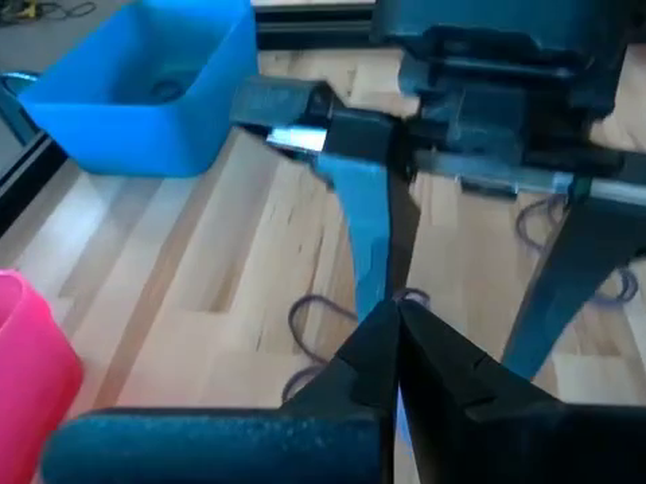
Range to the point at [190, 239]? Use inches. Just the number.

11.9

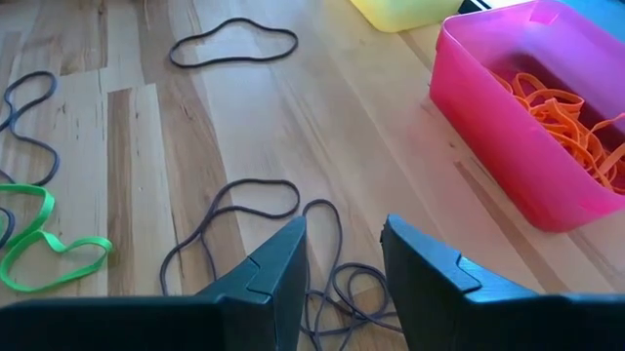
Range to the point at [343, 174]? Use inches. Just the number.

9.9

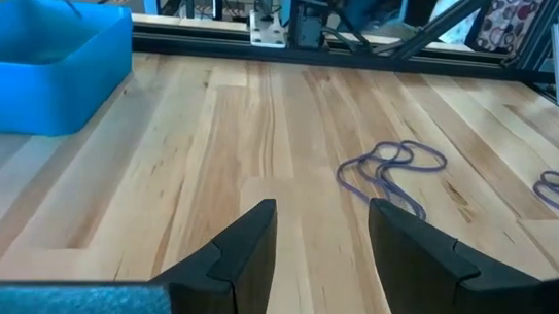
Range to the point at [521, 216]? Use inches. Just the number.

10.4

